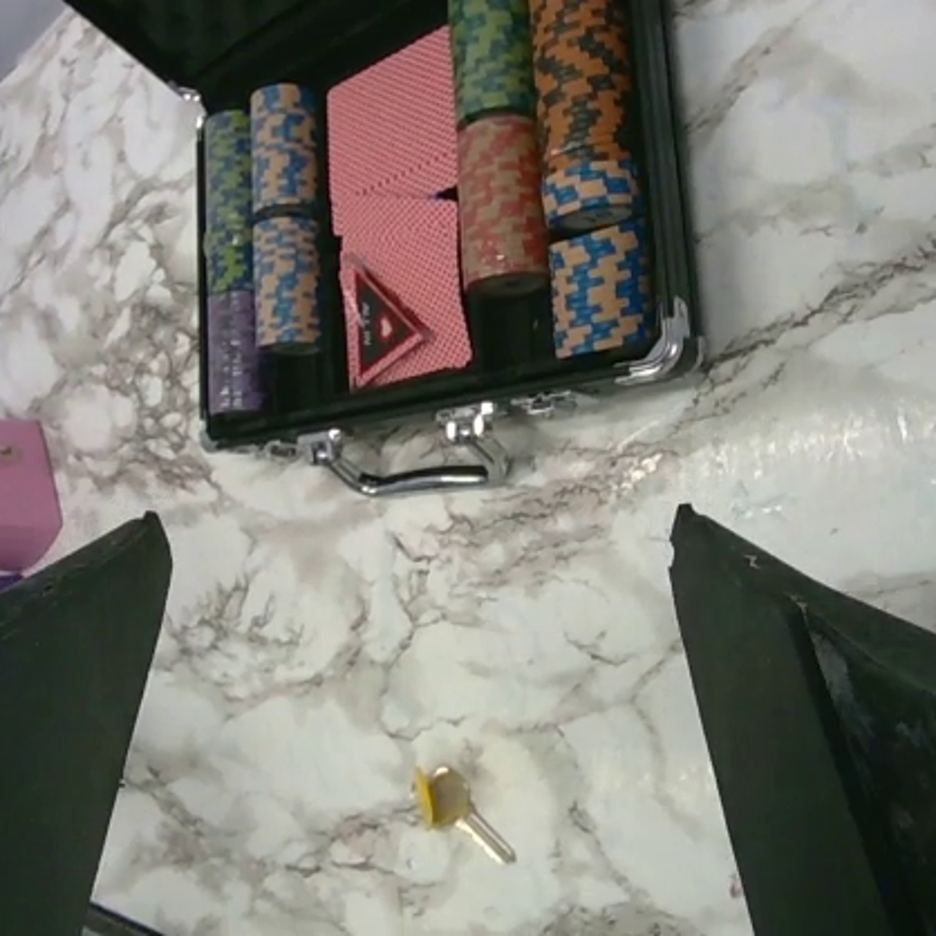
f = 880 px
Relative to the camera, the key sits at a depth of 41 centimetres.
